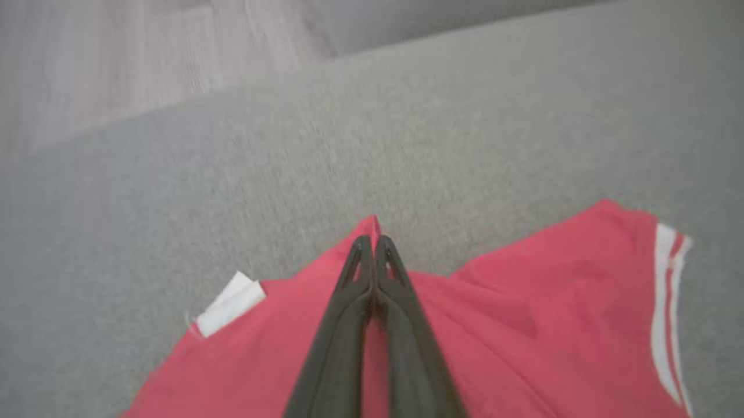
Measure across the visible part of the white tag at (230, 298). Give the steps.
Real size ~ 3.9 cm
Opposite edges: (196, 324), (257, 279)
Apparent size = sqrt((257 - 196)**2 + (324 - 279)**2) = 76 px
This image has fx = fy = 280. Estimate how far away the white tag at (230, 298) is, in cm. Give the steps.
Distance = focal length * real size / apparent size = 280 * 3.9 / 76 = 14.4 cm
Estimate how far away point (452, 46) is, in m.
0.234
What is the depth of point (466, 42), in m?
0.236
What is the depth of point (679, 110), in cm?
20.1
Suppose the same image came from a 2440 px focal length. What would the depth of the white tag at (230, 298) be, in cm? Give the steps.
Distance = focal length * real size / apparent size = 2440 * 3.9 / 76 = 125.2 cm
